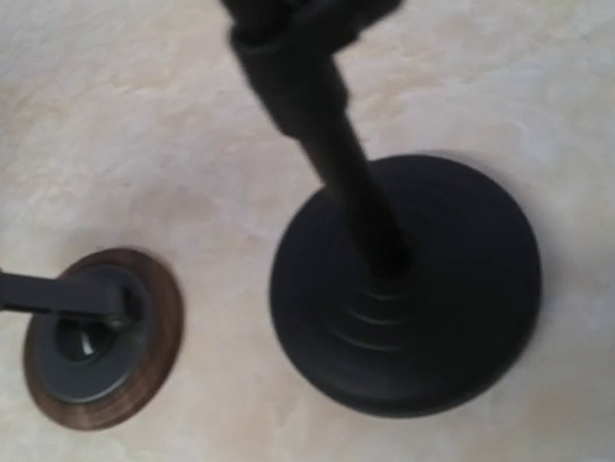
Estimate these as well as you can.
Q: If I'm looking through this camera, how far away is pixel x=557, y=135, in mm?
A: Approx. 268mm
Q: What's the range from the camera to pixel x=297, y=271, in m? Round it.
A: Approx. 0.26m
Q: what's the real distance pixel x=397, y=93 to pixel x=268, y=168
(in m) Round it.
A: Approx. 0.07m
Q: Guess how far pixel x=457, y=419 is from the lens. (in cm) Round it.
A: Approx. 23cm
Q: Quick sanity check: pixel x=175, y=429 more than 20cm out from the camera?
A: Yes
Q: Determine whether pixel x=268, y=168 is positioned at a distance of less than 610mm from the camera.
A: Yes
